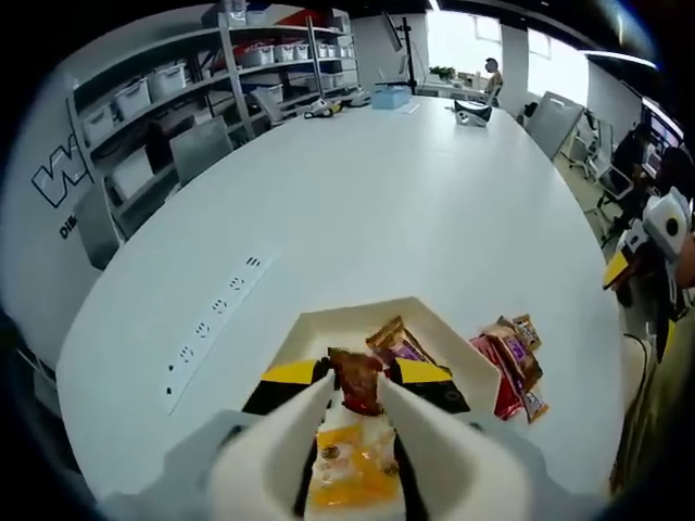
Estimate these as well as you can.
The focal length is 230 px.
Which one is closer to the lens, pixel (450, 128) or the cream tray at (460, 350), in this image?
cream tray at (460, 350)
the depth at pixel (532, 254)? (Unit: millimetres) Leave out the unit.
264
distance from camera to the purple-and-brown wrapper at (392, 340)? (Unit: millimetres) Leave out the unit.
200
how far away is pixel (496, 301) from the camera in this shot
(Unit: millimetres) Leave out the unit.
228
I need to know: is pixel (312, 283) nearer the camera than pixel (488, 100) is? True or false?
True
